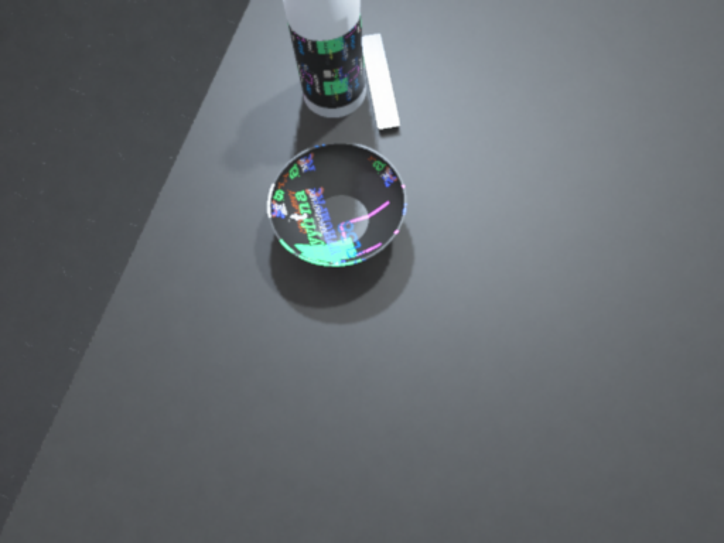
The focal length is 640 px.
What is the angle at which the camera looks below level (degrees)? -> roughly 68 degrees
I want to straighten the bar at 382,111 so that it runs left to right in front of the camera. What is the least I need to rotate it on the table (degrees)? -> roughly 81 degrees
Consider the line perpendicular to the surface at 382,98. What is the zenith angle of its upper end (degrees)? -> roughly 1 degree
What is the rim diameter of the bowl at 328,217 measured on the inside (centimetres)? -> roughly 12.3 cm
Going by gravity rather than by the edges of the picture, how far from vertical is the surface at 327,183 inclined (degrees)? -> roughly 52 degrees
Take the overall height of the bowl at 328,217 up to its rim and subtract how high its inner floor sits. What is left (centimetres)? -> roughly 3.8 cm
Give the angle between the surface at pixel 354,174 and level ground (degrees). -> roughly 42 degrees
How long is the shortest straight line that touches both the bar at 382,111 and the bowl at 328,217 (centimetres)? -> roughly 5.1 cm
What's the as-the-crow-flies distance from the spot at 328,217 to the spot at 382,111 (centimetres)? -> roughly 12.7 cm
